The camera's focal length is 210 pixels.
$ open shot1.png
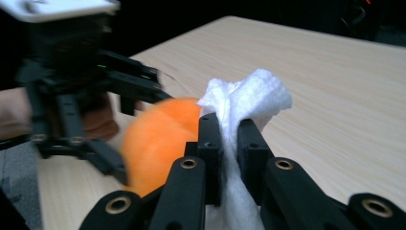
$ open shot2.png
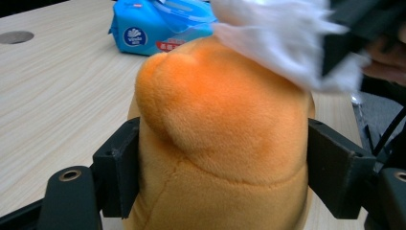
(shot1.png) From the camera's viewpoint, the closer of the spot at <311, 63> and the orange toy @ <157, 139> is the orange toy @ <157, 139>.
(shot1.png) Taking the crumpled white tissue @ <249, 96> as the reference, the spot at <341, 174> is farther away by 12 centimeters.
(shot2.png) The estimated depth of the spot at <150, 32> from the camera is 29 centimeters.
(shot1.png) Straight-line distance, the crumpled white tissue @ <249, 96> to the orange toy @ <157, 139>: 5 centimeters.
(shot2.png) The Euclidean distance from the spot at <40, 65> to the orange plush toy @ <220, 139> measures 32 centimeters.
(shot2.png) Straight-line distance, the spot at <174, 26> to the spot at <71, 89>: 16 centimeters.
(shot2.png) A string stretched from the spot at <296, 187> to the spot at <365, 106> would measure 170 centimeters.
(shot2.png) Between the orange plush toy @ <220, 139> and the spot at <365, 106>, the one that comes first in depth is the orange plush toy @ <220, 139>.
